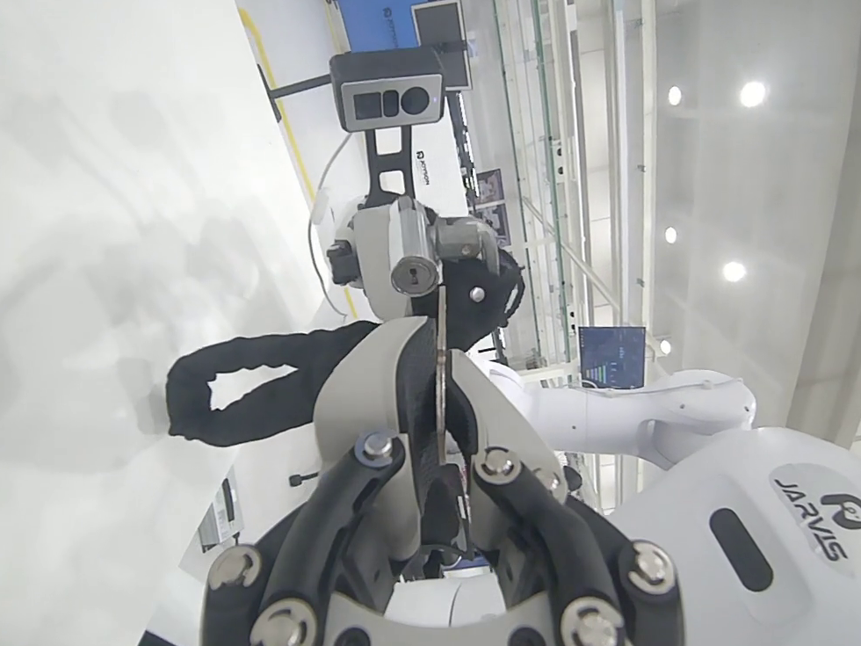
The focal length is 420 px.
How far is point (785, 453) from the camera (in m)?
0.341
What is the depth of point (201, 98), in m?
0.405
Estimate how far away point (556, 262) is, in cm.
529.7
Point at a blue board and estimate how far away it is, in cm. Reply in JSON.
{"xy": [613, 352], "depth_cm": 370.8}
